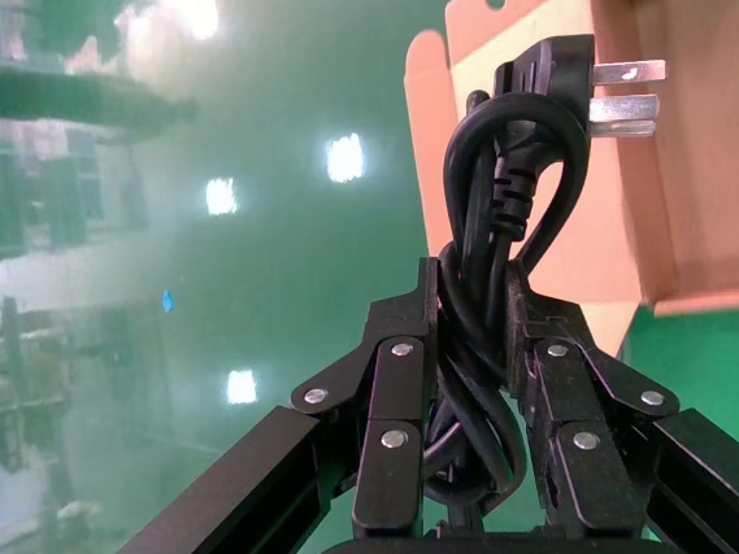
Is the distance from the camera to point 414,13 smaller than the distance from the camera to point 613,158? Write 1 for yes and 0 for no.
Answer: 0
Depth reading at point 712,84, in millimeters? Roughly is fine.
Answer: 355 millimeters
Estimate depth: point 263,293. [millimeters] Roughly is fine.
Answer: 760 millimeters
